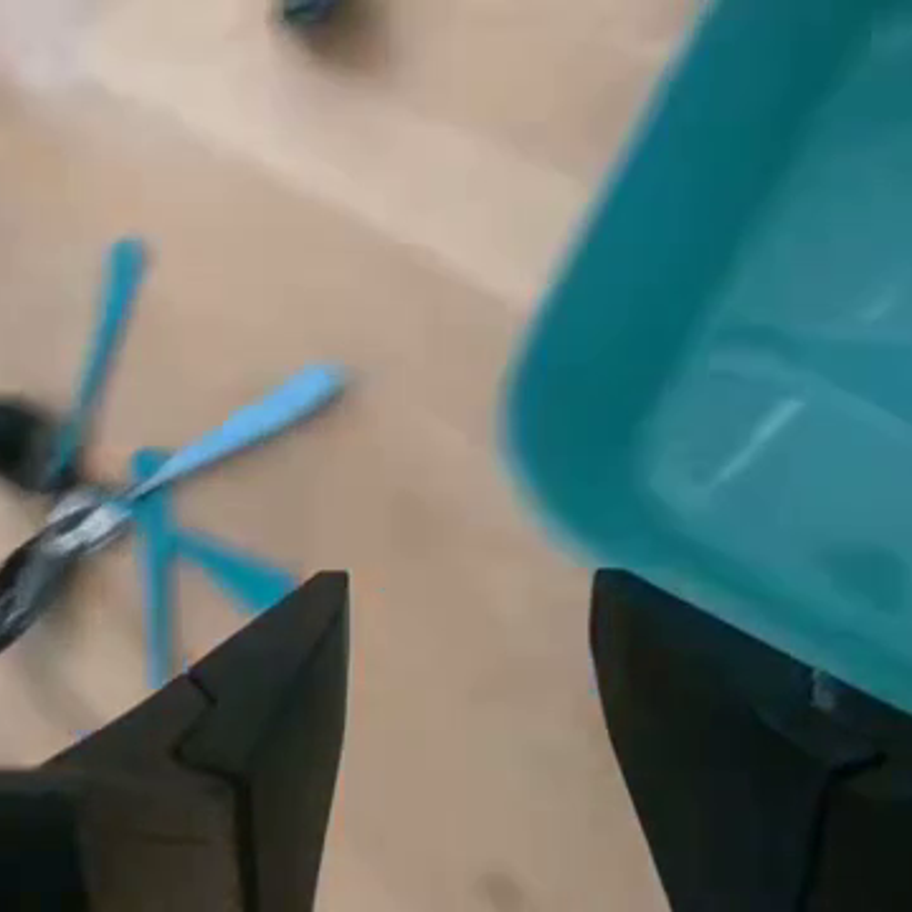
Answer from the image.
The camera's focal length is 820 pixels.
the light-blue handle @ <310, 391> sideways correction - 4.1 centimetres to the left
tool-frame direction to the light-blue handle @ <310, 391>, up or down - down
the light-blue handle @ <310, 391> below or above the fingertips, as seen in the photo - above
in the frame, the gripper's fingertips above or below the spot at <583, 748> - above
